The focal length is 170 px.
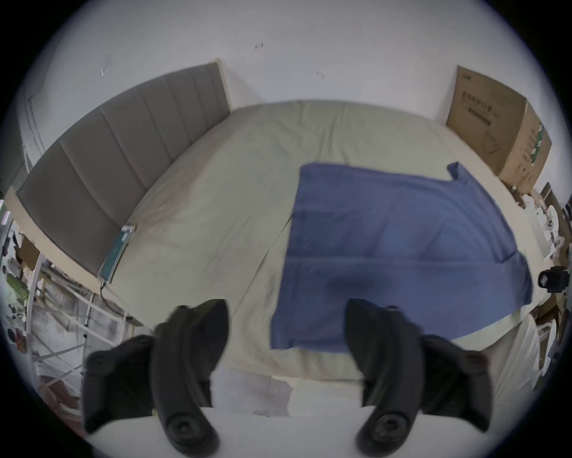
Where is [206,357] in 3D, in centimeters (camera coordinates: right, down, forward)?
(-4.1, 6.6, 6.5)

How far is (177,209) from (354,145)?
499 millimetres

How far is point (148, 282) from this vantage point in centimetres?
23.7

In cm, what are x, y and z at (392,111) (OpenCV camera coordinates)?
(59.5, -66.0, 67.5)

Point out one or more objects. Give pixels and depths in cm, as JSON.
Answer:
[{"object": "shirt", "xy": [403, 247], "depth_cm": 23.2}]

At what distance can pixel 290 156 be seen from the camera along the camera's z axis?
1.344 ft

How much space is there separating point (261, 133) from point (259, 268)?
499 mm

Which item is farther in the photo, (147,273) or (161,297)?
(147,273)

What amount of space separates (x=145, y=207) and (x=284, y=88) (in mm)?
975

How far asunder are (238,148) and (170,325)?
52.2 cm

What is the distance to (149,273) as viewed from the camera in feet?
0.81

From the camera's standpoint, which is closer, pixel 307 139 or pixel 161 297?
pixel 161 297

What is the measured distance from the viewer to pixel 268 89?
0.80 meters

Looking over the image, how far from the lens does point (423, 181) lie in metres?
0.32

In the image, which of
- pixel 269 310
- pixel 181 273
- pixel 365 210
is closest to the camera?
pixel 269 310

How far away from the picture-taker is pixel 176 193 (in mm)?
387

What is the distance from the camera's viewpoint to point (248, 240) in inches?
10.66

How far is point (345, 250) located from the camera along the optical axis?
241mm
